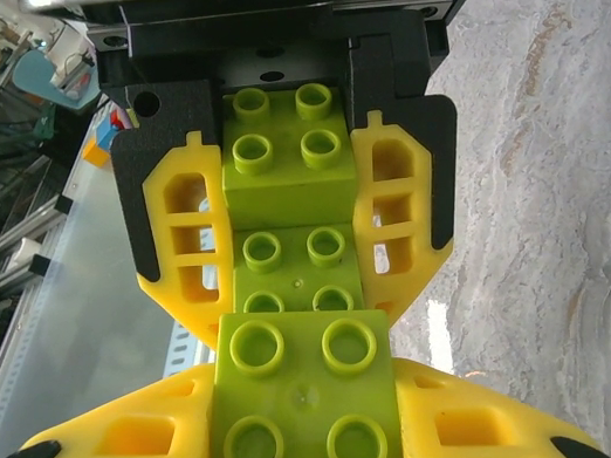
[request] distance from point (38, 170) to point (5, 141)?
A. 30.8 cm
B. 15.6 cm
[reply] A
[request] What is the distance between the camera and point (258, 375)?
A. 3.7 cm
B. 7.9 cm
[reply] B
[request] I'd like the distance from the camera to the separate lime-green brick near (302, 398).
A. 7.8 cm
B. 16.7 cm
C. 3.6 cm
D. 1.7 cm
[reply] A
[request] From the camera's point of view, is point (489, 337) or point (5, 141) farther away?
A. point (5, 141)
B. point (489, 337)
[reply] A
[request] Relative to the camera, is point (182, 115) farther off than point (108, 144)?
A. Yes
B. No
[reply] B
